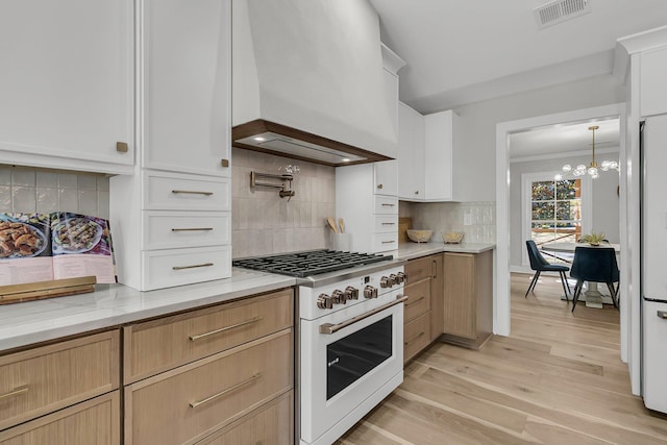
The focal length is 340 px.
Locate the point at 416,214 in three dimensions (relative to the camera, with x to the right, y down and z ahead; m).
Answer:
(0.96, -0.10, 3.94)

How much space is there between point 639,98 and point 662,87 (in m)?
0.12

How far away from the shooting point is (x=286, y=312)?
154 centimetres

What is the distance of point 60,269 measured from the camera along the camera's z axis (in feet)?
4.15

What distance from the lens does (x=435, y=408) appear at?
83.2 inches

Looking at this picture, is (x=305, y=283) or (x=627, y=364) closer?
(x=305, y=283)

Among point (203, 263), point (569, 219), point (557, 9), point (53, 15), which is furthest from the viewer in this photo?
point (569, 219)

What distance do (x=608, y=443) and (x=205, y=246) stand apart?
2.29 metres

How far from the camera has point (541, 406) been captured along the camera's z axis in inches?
83.9

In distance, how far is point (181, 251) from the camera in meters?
1.43

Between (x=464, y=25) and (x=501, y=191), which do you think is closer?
(x=464, y=25)

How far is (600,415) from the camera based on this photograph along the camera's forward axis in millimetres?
2041

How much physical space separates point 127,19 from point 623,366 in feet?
12.7

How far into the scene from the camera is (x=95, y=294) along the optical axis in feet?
4.08

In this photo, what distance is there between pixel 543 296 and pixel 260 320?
4.98m

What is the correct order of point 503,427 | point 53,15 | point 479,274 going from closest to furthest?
point 53,15 → point 503,427 → point 479,274

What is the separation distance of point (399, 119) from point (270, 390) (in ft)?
8.14

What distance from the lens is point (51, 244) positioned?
129 centimetres

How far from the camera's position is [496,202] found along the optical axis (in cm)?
339

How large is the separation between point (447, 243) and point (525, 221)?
471cm

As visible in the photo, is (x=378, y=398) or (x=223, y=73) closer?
(x=223, y=73)

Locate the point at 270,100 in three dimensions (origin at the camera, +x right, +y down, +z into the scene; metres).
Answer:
(-0.28, -0.55, 1.53)

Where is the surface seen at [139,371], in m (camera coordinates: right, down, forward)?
(-0.60, 0.46, 1.05)
